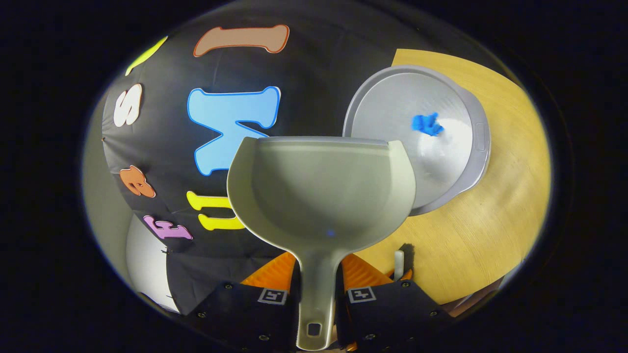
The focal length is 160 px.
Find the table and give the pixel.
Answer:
(490, 220)

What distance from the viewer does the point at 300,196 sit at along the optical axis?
172 mm

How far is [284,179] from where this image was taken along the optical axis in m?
0.177

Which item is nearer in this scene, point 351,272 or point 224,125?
point 351,272

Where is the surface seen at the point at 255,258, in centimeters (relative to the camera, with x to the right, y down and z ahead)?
(-36.8, 54.8, 80.7)

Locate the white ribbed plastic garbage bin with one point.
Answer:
[422,132]

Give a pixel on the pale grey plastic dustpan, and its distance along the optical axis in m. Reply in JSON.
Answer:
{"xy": [321, 189], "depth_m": 0.172}

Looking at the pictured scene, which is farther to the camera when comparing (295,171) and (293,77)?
(293,77)

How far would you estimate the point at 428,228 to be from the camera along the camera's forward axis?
26.5 cm

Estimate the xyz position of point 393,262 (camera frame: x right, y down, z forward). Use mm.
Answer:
(219, 260, 342)

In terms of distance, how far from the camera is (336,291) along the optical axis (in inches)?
2.95

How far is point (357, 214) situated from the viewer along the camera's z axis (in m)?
0.161

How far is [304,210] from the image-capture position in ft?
0.551

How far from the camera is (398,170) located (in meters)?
0.159

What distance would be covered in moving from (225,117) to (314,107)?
31.2 cm

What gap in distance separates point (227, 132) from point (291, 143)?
40.7cm

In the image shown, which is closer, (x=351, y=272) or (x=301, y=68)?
(x=351, y=272)

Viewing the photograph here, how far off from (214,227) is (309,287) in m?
0.750

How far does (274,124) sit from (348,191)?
1.414ft

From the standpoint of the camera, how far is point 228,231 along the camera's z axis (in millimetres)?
668
